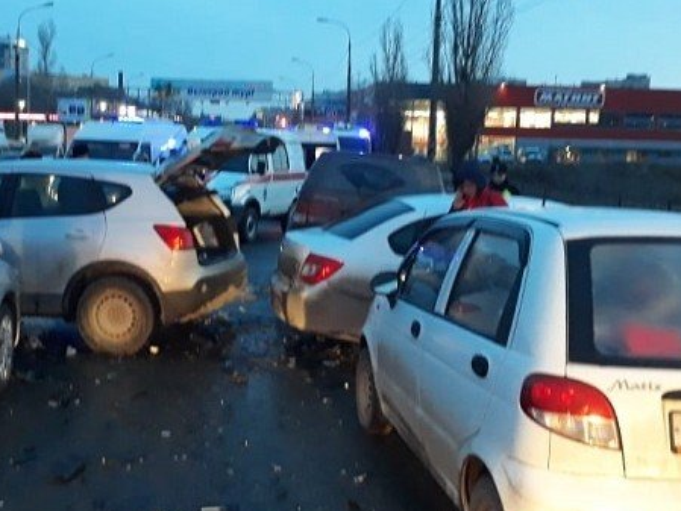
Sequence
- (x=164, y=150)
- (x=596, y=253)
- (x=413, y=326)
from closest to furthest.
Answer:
(x=596, y=253) < (x=413, y=326) < (x=164, y=150)

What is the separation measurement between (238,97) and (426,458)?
6179cm

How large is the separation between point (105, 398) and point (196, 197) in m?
2.68

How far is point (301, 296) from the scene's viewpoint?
8955 millimetres

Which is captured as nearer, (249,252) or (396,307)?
(396,307)

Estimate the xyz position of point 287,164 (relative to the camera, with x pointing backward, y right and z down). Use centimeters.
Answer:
(-2287, -112, -191)

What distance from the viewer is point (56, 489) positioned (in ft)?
18.9

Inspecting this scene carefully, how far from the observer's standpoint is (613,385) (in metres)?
3.90

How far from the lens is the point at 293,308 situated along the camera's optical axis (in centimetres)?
907

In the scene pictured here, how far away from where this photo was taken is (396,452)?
264 inches

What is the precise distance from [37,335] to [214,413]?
3.31 m

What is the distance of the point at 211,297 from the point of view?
9639 mm

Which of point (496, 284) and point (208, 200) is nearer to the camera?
point (496, 284)

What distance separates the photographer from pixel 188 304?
9.28m

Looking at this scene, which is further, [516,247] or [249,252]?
[249,252]

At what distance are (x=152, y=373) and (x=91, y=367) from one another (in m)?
0.53

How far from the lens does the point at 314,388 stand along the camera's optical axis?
8.41 m

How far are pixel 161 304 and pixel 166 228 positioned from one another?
646mm

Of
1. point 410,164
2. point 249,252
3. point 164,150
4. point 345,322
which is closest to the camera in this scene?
point 345,322

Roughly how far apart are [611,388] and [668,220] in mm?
1137

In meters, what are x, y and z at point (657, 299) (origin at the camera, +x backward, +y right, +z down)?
(-4.27, 1.21, 0.17)

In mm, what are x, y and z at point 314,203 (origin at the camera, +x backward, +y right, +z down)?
(-14890, -354, -704)

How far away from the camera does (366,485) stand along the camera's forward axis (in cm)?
602
